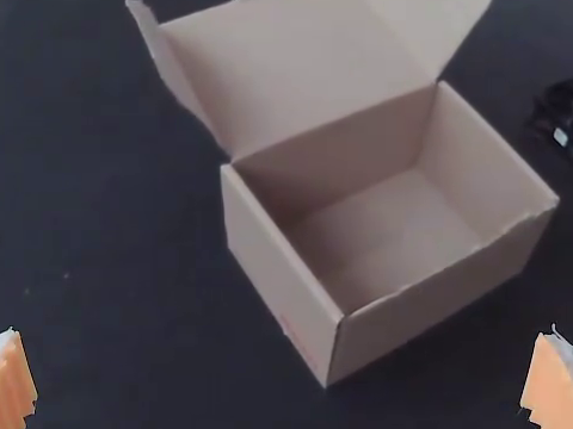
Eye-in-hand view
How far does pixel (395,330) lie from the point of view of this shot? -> Roughly 39.4 cm from the viewpoint.
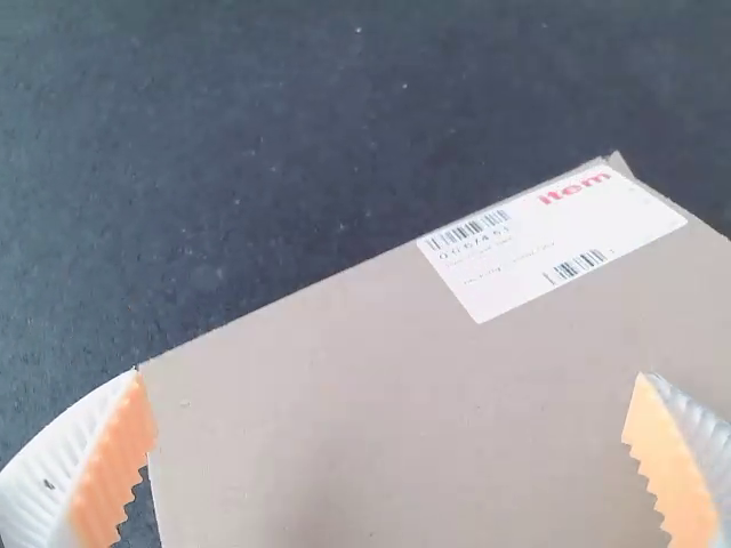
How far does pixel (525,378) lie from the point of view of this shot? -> Roughly 16.5 cm from the viewpoint.
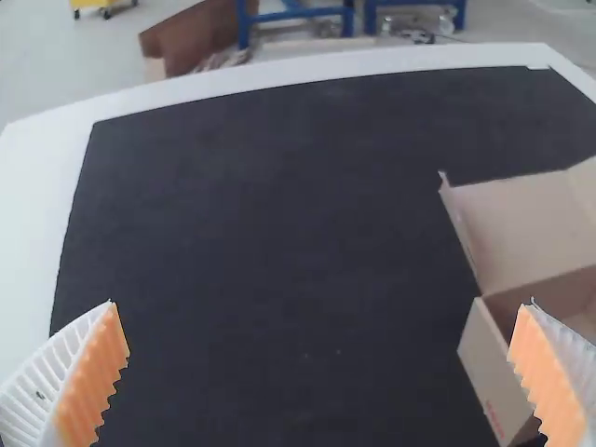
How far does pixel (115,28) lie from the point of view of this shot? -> Roughly 374.4 cm from the viewpoint.
